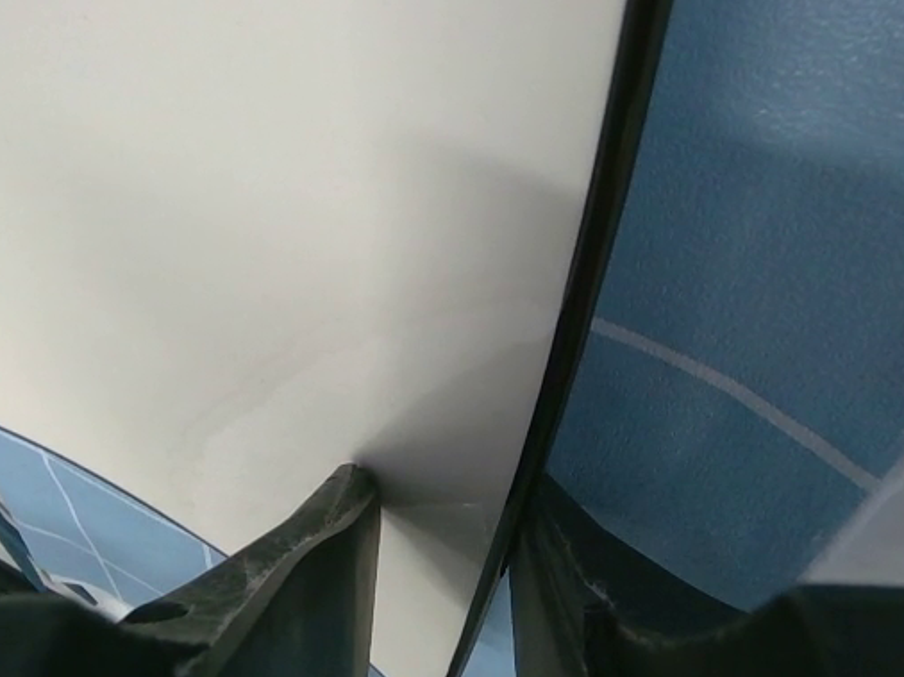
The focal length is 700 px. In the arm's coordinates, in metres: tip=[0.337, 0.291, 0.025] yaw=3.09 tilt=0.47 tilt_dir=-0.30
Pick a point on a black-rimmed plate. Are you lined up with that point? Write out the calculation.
Black-rimmed plate: at (251, 236)
Going straight down, the gripper lands at: (446, 479)
Offset right in the image: about -0.040 m
Offset up in the image: about 0.048 m
Image right, in the arm's axes = (cos(yaw), sin(yaw)) = (cos(3.09), sin(3.09)) = (-0.999, 0.052)
Image up, in the arm's axes = (-sin(yaw), cos(yaw)) = (-0.052, -0.999)
Move = offset right * image right + offset up * image up = -0.040 * (-0.999, 0.052) + 0.048 * (-0.052, -0.999) = (0.037, -0.050) m
Goal = tip + move = (0.337, 0.291) + (0.037, -0.050) = (0.374, 0.241) m
Distance to move = sqrt(0.037^2 + (-0.050)^2) = 0.062 m
Lined up (within 0.02 m)? 0.062 >= 0.02, so no
